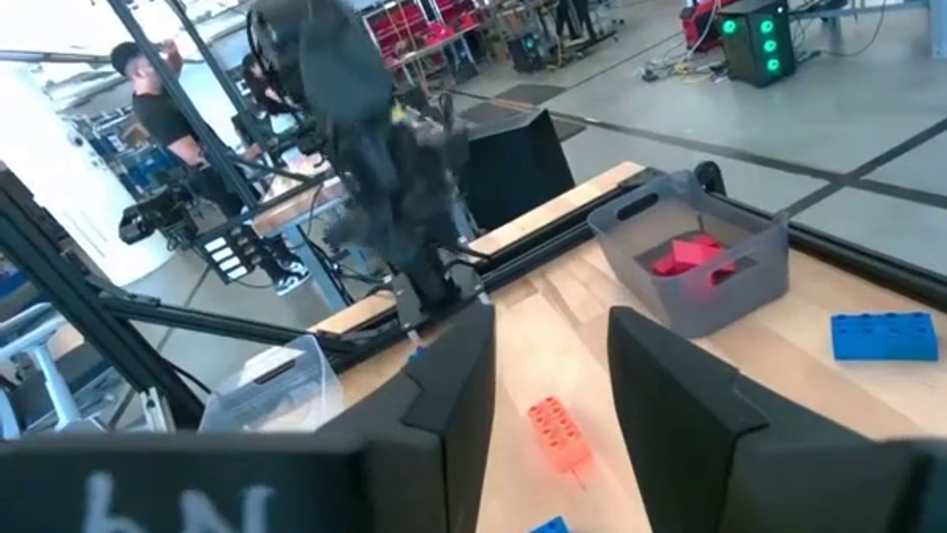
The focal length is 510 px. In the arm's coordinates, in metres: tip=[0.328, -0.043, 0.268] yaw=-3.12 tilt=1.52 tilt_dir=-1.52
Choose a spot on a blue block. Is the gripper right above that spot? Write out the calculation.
Blue block: at (873, 336)
Where the gripper would land: below the image
Offset right in the image ≈ 0.184 m
Offset up in the image ≈ 0.240 m
Image right, in the arm's axes = (cos(yaw), sin(yaw)) = (cos(-3.12), sin(-3.12)) = (-1.000, -0.022)
Image up, in the arm's axes = (-sin(yaw), cos(yaw)) = (0.022, -1.000)
Move = offset right * image right + offset up * image up = 0.184 * (-1.000, -0.022) + 0.240 * (0.022, -1.000) = (-0.179, -0.244) m
Target = tip + move = (0.328, -0.043) + (-0.179, -0.244) = (0.149, -0.287) m
Distance to move = sqrt((-0.179)^2 + (-0.244)^2) = 0.303 m
Lined up (within 0.02 m)? 0.303 >= 0.02, so no
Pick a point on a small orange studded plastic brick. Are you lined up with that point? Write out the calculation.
Small orange studded plastic brick: at (557, 429)
Where the gripper would land: below the image
Offset right in the image ≈ -0.075 m
Offset up in the image ≈ 0.246 m
Image right, in the arm's axes = (cos(yaw), sin(yaw)) = (cos(-3.12), sin(-3.12)) = (-1.000, -0.022)
Image up, in the arm's axes = (-sin(yaw), cos(yaw)) = (0.022, -1.000)
Move = offset right * image right + offset up * image up = -0.075 * (-1.000, -0.022) + 0.246 * (0.022, -1.000) = (0.080, -0.244) m
Target = tip + move = (0.328, -0.043) + (0.080, -0.244) = (0.408, -0.287) m
Distance to move = sqrt(0.080^2 + (-0.244)^2) = 0.257 m
Lined up (within 0.02 m)? 0.257 >= 0.02, so no
